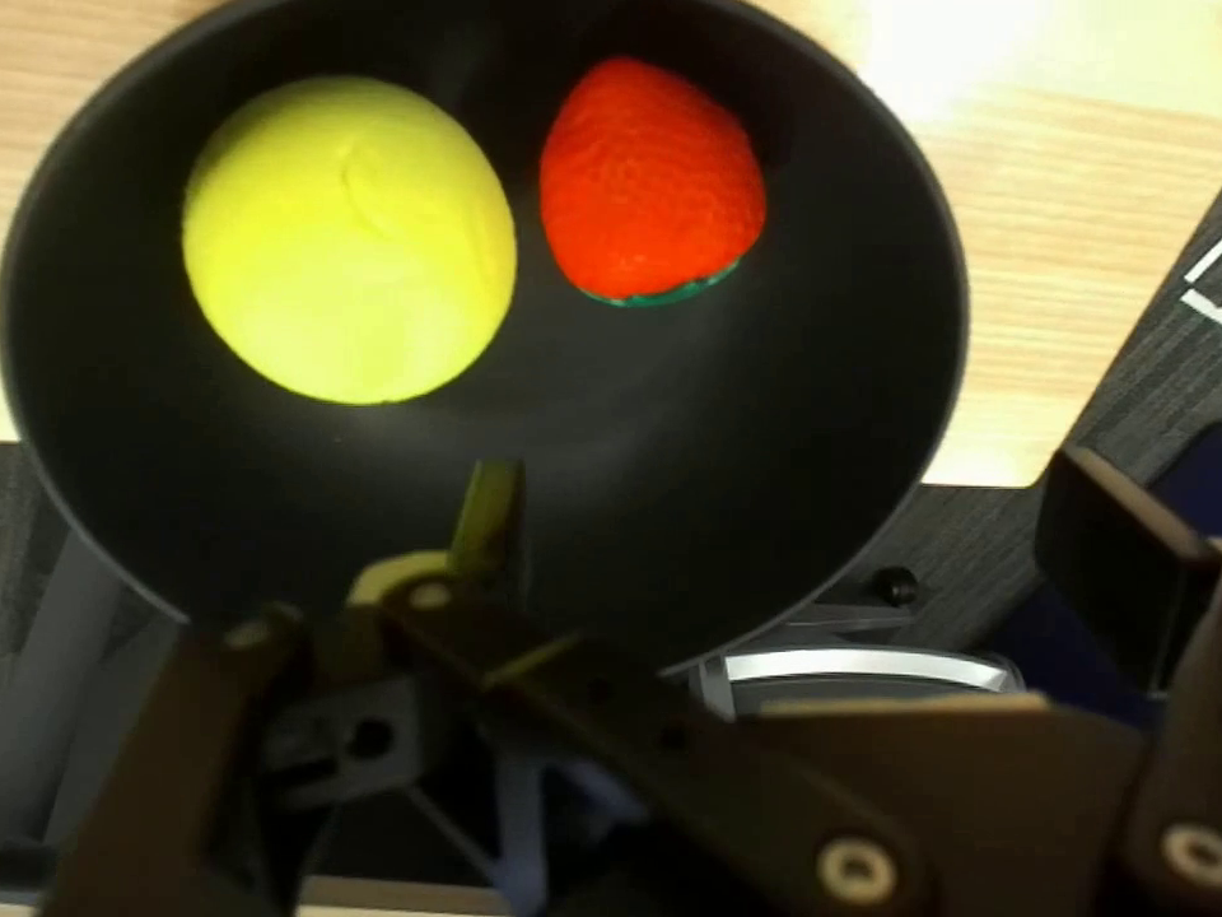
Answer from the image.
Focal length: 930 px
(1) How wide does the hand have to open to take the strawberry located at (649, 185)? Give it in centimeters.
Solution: 4.2
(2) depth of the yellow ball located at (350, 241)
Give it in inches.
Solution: 5.7
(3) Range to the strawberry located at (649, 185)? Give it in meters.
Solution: 0.169
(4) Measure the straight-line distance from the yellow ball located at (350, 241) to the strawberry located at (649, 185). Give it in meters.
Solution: 0.055
